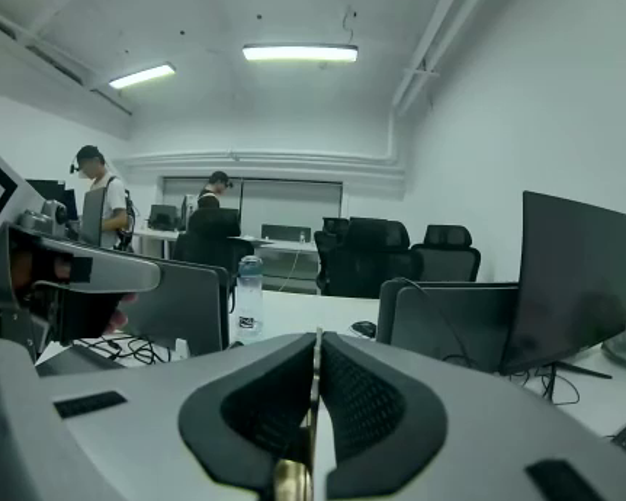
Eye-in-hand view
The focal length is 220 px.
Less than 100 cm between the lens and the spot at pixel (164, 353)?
Yep
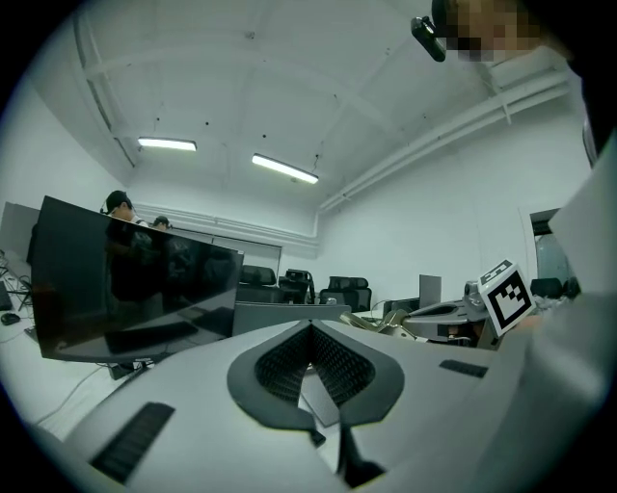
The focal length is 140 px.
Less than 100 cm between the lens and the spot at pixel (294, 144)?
Nope
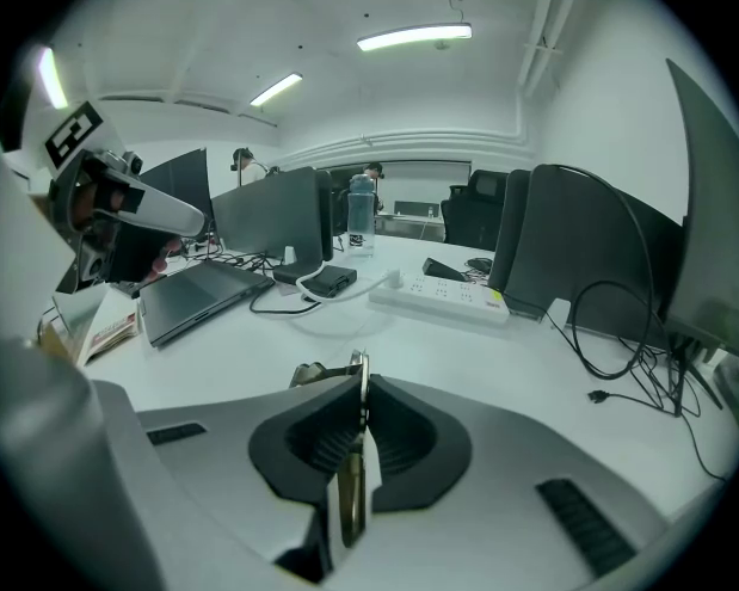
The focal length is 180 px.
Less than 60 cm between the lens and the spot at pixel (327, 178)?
Yep
